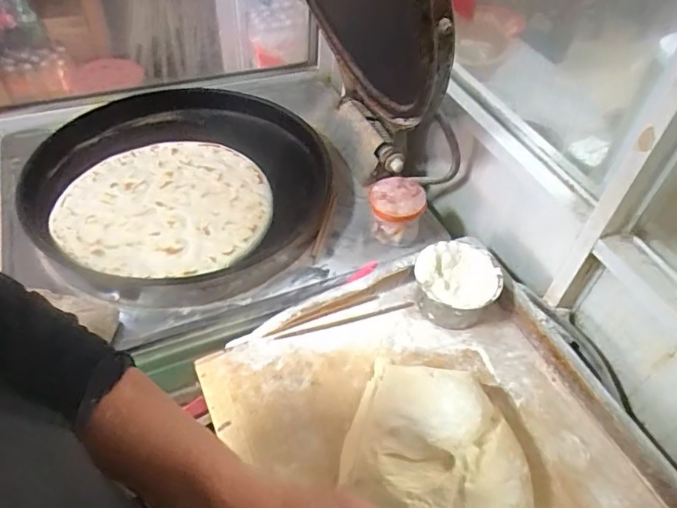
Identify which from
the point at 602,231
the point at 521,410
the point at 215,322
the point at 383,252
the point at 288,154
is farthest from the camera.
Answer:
the point at 288,154

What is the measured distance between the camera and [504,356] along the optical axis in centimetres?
79.0

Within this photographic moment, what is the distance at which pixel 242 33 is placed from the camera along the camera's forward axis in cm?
248.2

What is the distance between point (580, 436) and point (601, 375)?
0.090 metres

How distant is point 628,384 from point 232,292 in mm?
614

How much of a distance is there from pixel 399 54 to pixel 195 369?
1.832 ft

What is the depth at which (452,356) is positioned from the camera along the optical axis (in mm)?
792

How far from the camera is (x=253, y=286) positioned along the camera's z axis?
895 mm

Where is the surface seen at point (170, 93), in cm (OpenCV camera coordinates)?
(-39.0, -37.3, 119.7)

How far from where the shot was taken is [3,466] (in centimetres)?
25.6

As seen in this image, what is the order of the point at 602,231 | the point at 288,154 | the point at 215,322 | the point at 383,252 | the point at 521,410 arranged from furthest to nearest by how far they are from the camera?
the point at 288,154 > the point at 383,252 > the point at 215,322 > the point at 521,410 > the point at 602,231

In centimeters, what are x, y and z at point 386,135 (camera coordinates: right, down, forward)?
(9.9, -24.5, 106.5)

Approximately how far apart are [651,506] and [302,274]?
59.2 cm

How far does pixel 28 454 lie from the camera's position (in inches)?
10.70

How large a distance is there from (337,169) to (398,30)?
0.393 metres

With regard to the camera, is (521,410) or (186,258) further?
(186,258)

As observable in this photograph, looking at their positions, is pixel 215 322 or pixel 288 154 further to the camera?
pixel 288 154

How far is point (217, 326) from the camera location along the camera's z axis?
83.2 centimetres

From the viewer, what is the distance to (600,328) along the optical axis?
2.470 ft

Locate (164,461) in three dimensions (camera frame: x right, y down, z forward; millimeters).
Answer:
(-128, 153, 382)

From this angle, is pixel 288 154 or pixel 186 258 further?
pixel 288 154

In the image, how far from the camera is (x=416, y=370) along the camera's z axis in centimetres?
66.7

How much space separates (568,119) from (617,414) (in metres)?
0.750
